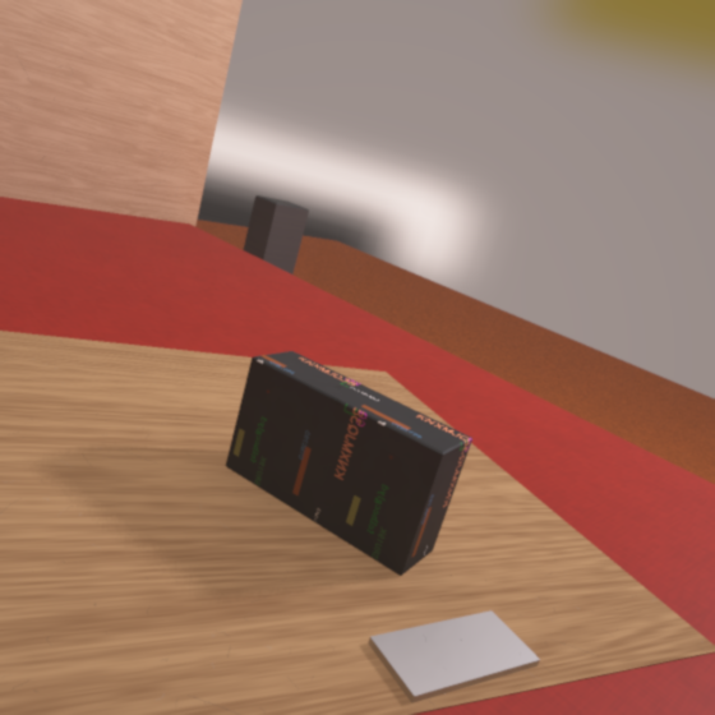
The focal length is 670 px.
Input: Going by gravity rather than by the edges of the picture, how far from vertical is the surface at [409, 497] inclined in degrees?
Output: 0 degrees
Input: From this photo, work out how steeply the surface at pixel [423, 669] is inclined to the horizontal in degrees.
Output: 0 degrees
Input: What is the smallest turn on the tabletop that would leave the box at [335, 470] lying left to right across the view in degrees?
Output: 33 degrees
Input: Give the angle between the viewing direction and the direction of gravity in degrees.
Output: 74 degrees
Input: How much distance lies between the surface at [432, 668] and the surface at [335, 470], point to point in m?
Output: 0.099 m
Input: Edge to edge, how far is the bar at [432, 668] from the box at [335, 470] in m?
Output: 0.032 m
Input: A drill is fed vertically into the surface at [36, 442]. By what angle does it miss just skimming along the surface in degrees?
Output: 90 degrees
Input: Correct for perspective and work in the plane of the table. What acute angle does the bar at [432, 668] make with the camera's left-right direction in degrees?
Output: 32 degrees
